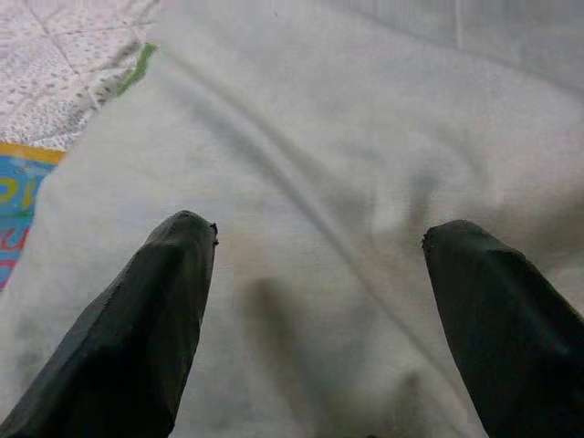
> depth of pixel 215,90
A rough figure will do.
6 in
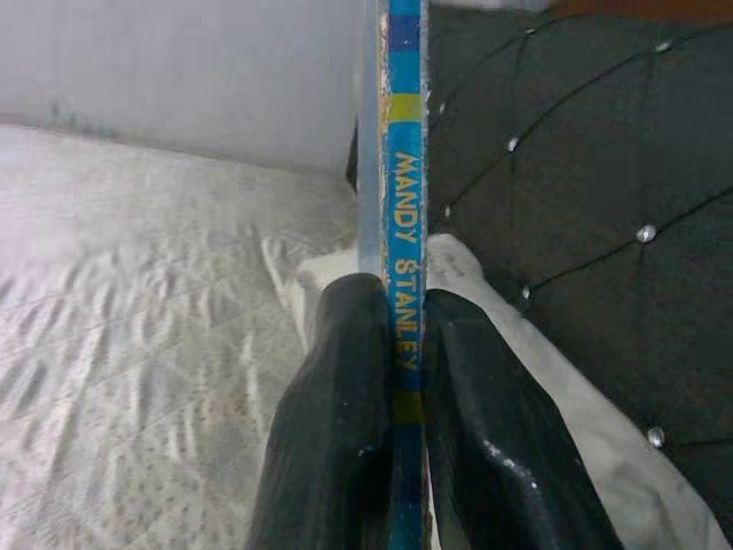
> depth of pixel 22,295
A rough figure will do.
27 in
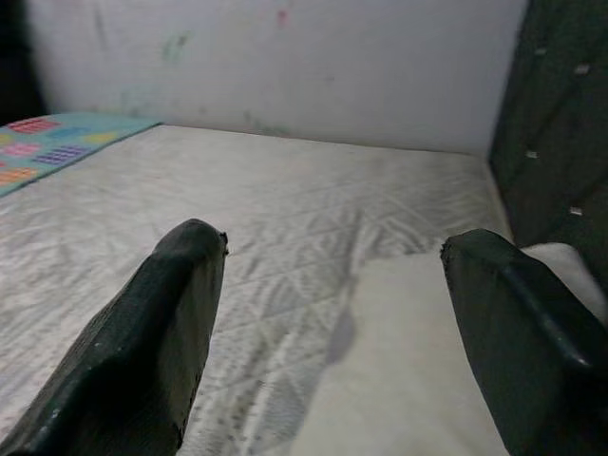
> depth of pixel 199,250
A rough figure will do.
3 in
